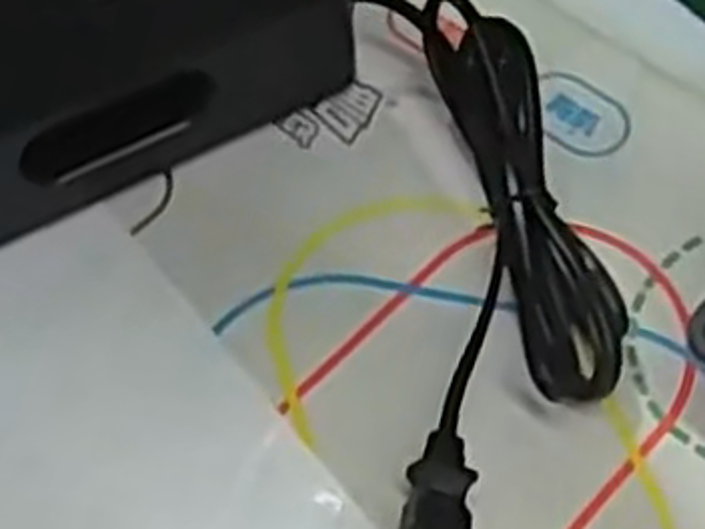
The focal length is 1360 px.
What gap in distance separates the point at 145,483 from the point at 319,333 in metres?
0.08

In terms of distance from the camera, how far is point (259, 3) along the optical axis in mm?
467

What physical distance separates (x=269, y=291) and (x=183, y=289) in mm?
30

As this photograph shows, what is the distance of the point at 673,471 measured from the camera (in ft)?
1.43

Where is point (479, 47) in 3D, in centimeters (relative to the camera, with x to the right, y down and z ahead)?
(4.6, -7.8, 49.1)

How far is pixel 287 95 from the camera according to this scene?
1.703ft

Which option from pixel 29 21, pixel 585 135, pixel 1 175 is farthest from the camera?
pixel 585 135

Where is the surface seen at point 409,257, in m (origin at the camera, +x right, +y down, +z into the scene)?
(0.021, -0.002, 0.486)

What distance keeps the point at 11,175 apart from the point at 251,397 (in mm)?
110

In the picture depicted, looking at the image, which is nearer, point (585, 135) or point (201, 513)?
point (201, 513)

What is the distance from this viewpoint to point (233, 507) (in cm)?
43.6

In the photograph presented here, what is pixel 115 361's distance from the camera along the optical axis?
1.533 feet

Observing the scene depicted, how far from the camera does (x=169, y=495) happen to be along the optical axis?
44.0 cm

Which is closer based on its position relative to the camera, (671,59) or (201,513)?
(201,513)

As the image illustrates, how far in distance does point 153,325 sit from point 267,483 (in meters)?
0.07

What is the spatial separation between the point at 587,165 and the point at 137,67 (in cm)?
16.8

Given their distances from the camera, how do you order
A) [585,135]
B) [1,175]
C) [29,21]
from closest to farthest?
[29,21], [1,175], [585,135]

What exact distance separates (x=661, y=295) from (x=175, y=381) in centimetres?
17.1

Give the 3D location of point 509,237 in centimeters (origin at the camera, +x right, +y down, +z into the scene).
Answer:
(5.4, -0.9, 46.6)

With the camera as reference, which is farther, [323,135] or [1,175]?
[323,135]

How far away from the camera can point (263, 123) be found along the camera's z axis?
523mm

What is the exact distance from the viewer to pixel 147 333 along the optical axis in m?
0.47

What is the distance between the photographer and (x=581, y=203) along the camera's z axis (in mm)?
498
